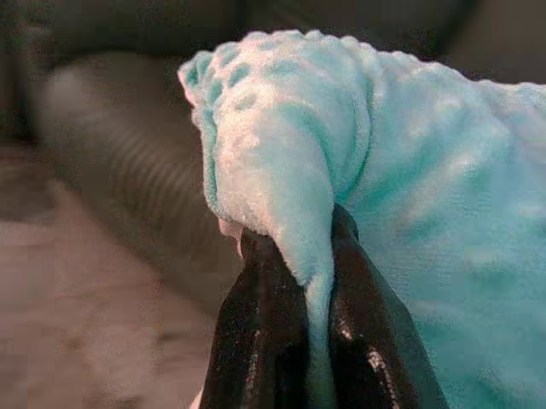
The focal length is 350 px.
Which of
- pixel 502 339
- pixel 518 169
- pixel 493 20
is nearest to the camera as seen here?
pixel 502 339

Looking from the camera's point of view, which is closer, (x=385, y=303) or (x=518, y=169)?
(x=385, y=303)

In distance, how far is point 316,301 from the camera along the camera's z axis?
0.063 m

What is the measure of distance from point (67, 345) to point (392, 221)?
957 millimetres

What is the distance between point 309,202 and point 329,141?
0.106 ft

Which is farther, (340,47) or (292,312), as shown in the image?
(340,47)

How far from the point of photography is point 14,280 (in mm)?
875

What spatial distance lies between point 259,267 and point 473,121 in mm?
105

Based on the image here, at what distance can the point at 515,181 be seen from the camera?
0.114 metres

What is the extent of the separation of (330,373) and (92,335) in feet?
3.116

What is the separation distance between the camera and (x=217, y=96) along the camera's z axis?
0.400 feet

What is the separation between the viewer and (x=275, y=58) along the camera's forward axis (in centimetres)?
11.7

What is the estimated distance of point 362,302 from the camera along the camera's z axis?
0.061 meters

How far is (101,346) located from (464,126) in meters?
0.938

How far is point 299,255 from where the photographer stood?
0.066 metres

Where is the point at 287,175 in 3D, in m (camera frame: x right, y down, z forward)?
(0.002, -0.006, 0.074)

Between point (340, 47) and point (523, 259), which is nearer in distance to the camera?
point (523, 259)

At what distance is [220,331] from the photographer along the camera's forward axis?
62 millimetres

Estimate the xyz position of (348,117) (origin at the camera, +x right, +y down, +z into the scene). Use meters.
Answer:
(0.023, -0.027, 0.108)

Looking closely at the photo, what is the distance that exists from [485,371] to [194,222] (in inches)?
19.84

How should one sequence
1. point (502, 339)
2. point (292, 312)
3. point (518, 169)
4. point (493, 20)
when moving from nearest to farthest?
point (292, 312) → point (502, 339) → point (518, 169) → point (493, 20)

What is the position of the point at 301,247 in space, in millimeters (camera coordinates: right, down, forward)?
(5, 8, 66)

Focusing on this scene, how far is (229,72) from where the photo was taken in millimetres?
123
